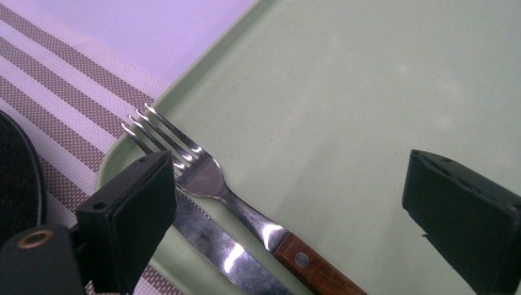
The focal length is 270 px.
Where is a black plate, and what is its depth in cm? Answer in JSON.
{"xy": [22, 189], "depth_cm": 12.9}
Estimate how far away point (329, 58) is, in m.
0.180
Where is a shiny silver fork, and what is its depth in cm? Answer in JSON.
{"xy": [199, 178], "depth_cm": 14.6}
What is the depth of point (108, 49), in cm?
19.7
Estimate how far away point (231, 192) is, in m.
0.142
